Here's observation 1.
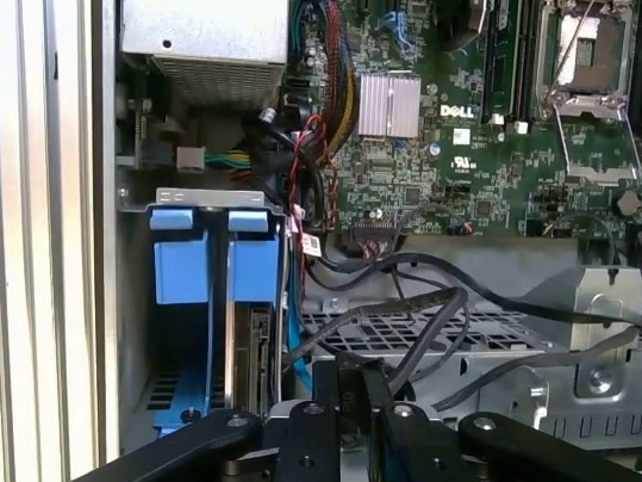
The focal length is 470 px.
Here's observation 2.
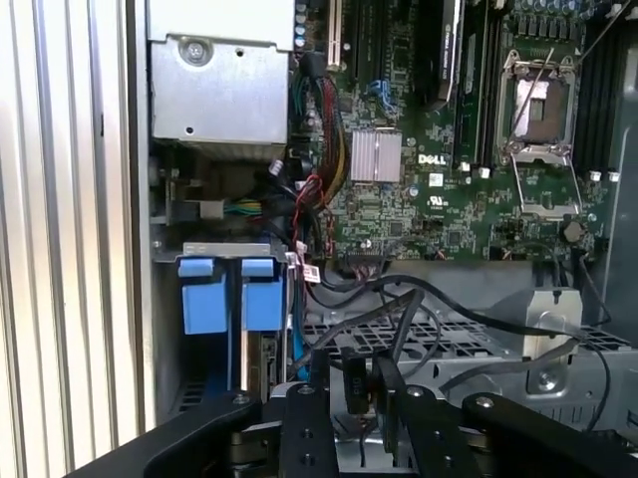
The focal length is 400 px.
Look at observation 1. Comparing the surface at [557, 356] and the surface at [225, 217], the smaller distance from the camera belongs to the surface at [225, 217].
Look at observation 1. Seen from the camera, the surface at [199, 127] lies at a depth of 316 mm.
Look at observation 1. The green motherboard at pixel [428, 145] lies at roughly 347 mm from the camera.
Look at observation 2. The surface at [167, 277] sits 222 mm from the camera.
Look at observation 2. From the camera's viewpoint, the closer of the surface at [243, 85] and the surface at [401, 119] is the surface at [243, 85].
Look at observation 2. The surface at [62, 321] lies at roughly 332 mm from the camera.
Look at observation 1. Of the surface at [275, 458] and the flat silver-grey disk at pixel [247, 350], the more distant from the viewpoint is the flat silver-grey disk at pixel [247, 350].
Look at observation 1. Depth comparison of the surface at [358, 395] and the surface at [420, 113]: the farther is the surface at [420, 113].
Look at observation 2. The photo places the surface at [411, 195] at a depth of 350 mm.
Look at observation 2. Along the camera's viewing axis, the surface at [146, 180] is 180 mm out.
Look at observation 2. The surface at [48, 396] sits 336 mm from the camera.
